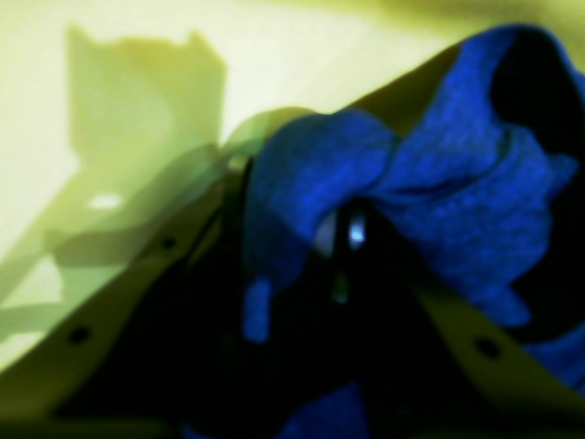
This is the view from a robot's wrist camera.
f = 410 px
Which is at less depth: the surface at (x=353, y=222) or the surface at (x=102, y=175)? Answer in a sentence. Between the surface at (x=353, y=222) and the surface at (x=102, y=175), the one more in the foreground is the surface at (x=353, y=222).
Which is at less depth: the surface at (x=48, y=35) or the surface at (x=41, y=297)? Answer in a sentence. Between the surface at (x=48, y=35) and the surface at (x=41, y=297), the one more in the foreground is the surface at (x=48, y=35).
Is the surface at (x=219, y=102) out past 7.3 cm from the camera? Yes or no? Yes.
